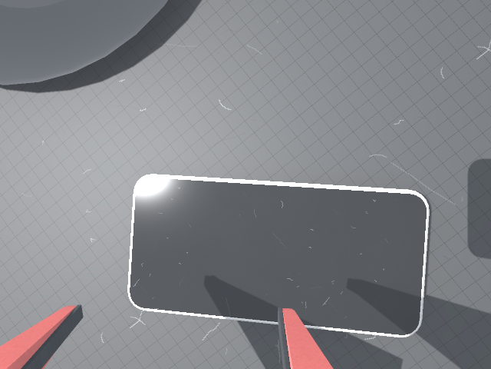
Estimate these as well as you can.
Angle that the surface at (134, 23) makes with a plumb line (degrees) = 78
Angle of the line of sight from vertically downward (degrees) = 6
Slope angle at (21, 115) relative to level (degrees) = 0
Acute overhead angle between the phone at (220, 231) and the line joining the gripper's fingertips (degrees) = 3
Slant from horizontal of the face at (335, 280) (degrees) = 0
